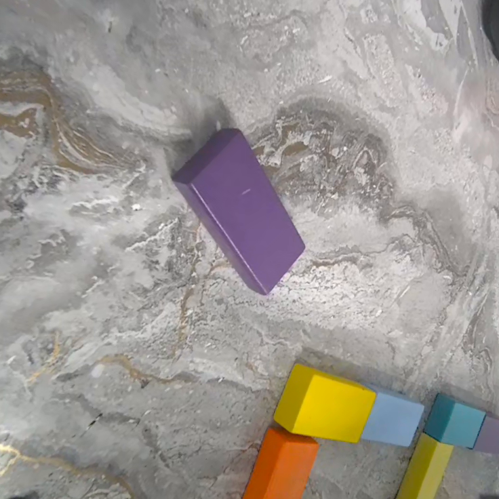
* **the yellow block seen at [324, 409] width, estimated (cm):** 3.1
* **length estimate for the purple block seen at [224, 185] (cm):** 6.1
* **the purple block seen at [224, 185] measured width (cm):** 3.1
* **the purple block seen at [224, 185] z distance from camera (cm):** 17.0
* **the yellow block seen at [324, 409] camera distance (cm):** 23.6
